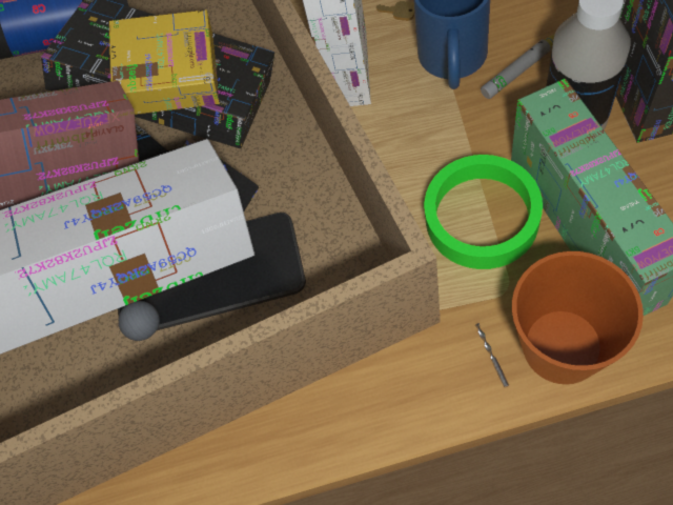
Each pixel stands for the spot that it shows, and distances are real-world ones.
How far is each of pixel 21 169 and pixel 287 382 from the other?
0.250 metres

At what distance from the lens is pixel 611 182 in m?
0.542

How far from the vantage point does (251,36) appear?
2.487ft

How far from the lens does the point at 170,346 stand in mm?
628

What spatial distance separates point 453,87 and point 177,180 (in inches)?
10.20

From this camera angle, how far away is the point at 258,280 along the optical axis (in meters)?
0.633

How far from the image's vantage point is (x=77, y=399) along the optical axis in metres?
0.620

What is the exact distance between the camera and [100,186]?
1.804 ft

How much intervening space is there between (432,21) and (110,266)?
0.332m

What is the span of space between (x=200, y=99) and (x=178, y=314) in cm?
17.6

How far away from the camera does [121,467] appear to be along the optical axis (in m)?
0.580

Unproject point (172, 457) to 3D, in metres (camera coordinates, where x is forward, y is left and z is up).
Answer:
(0.591, 0.125, -0.156)

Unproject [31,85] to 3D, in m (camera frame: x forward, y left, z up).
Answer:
(0.771, 0.303, 0.166)

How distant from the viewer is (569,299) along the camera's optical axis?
0.577 meters

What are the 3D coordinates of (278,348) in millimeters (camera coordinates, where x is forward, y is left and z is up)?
(516, 39, -64)

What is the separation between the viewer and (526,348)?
52.6cm

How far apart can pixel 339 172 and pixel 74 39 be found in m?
0.252
